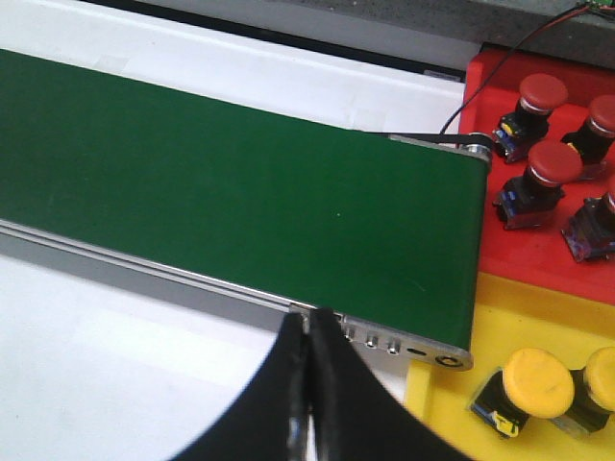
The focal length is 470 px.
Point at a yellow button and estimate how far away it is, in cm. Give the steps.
Location: (539, 386)
Opposite edges: (519, 408), (557, 358)
Size in pixels = sqrt((557 - 519)^2 + (408 - 358)^2) = 63 px
Real size ≈ 3.6 cm
Distance = focal length * real size / size in pixels = 470 * 3.6 / 63 = 26.9 cm
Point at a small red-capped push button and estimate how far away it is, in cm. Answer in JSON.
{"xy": [543, 91], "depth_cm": 38.8}
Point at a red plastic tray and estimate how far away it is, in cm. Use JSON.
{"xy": [534, 256], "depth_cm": 39.1}
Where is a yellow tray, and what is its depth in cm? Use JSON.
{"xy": [517, 314], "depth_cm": 36.4}
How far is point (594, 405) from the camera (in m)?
0.278
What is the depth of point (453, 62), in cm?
50.0
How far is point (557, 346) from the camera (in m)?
0.352
